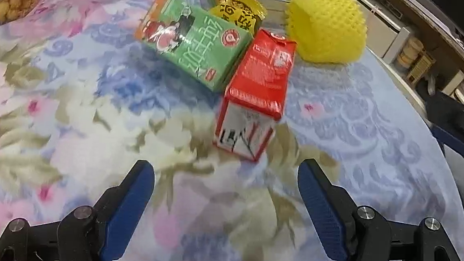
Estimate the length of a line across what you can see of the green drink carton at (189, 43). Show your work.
Actual size ≈ 4.5 cm
Endpoints: (176, 65), (208, 13)
Size in the image = √((208 - 176)² + (65 - 13)²) = 61 px
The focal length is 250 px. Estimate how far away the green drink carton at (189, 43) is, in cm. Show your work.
Depth = focal length × actual size / size in the image = 250 × 4.5 / 61 = 18.4 cm
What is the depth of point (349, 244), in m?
0.061
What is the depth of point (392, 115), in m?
0.219
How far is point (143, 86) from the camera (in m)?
0.179
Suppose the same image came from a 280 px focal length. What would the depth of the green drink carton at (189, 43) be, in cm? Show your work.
Depth = focal length × actual size / size in the image = 280 × 4.5 / 61 = 20.7 cm
